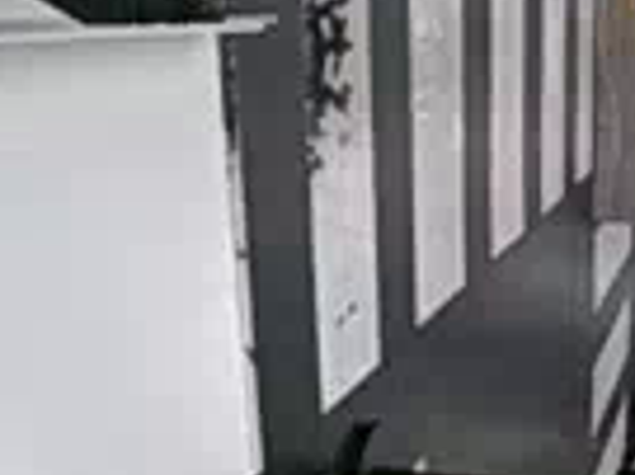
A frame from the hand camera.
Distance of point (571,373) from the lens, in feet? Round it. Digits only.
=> 20
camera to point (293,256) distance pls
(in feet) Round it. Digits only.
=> 8
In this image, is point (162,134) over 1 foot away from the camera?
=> yes
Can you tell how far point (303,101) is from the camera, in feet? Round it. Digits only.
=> 8
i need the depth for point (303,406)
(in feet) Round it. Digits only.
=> 8
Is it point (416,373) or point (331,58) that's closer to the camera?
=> point (331,58)
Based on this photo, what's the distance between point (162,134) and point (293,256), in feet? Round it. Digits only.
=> 6
